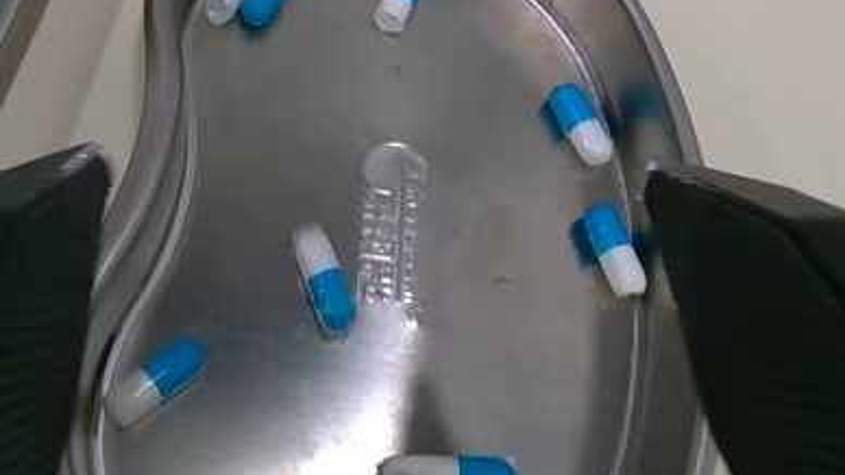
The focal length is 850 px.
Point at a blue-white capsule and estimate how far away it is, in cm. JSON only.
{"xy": [175, 367], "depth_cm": 14.8}
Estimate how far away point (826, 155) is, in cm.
20.3
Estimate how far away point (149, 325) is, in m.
0.152
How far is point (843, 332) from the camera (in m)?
0.065
